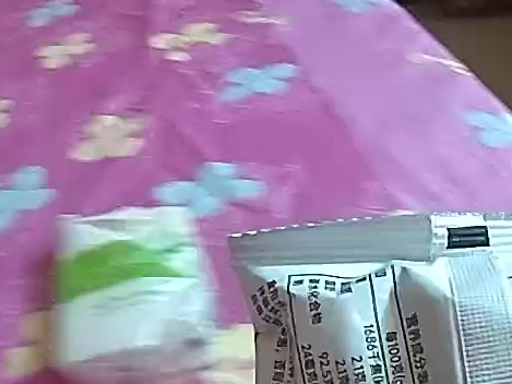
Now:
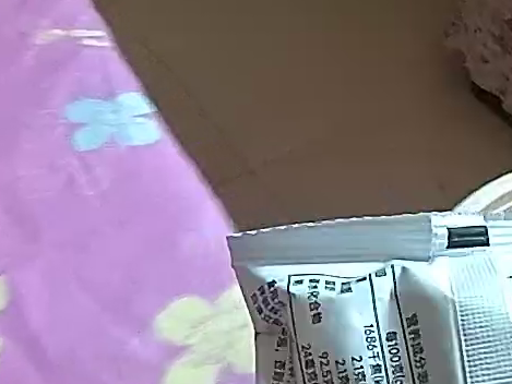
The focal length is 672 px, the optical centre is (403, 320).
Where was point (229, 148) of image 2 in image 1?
hidden
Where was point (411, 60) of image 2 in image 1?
out of view
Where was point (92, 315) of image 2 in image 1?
out of view
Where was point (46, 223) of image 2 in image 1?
[479, 189]
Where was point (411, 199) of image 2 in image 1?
out of view
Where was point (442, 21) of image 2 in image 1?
out of view
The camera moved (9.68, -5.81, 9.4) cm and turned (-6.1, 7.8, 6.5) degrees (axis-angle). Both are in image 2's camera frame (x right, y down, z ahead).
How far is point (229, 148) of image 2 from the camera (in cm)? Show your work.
Same point in image 1: hidden, so can't triangulate
Estimated depth ≈ 83.5 cm
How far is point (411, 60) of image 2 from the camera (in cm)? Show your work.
Same point in image 1: out of view, so can't triangulate
Estimated depth ≈ 97.3 cm
